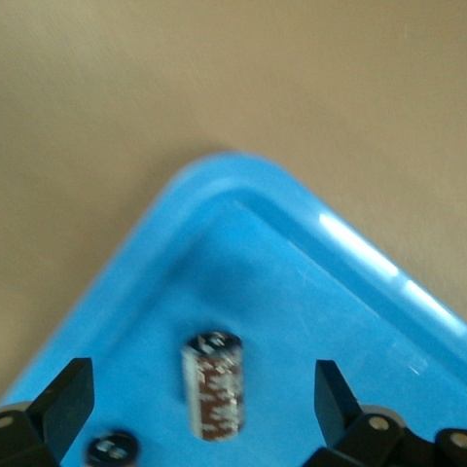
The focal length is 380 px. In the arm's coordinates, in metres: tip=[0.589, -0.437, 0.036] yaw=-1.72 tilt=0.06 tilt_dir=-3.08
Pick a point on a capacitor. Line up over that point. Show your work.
Capacitor: at (212, 354)
Going straight down, the gripper lands at: (205, 362)
Offset right in the picture ≈ 0.004 m
Offset up in the picture ≈ 0.003 m
Picture right, in the arm's axes = (cos(yaw), sin(yaw)) = (cos(-1.72), sin(-1.72)) = (-0.149, -0.989)
Picture up, in the arm's axes = (-sin(yaw), cos(yaw)) = (0.989, -0.149)
Move = offset right × picture right + offset up × picture up = 0.004 × (-0.149, -0.989) + 0.003 × (0.989, -0.149) = (0.002, -0.004) m
Goal = tip + move = (0.589, -0.437) + (0.002, -0.004) = (0.591, -0.441) m
Length of the move = √(0.002² + (-0.004)²) = 0.004 m
Lined up to begin with (within 0.02 m)? 0.004 < 0.02, so yes
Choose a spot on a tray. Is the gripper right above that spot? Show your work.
Tray: at (236, 252)
Going straight down, the gripper lands at: (205, 362)
Offset right in the picture ≈ 0.017 m
Offset up in the picture ≈ 0.049 m
Picture right, in the arm's axes = (cos(yaw), sin(yaw)) = (cos(-1.72), sin(-1.72)) = (-0.149, -0.989)
Picture up, in the arm's axes = (-sin(yaw), cos(yaw)) = (0.989, -0.149)
Move = offset right × picture right + offset up × picture up = 0.017 × (-0.149, -0.989) + 0.049 × (0.989, -0.149) = (0.046, -0.024) m
Goal = tip + move = (0.589, -0.437) + (0.046, -0.024) = (0.635, -0.461) m
Length of the move = √(0.046² + (-0.024)²) = 0.052 m
Lined up (within 0.02 m)? 0.052 ≥ 0.02, so no
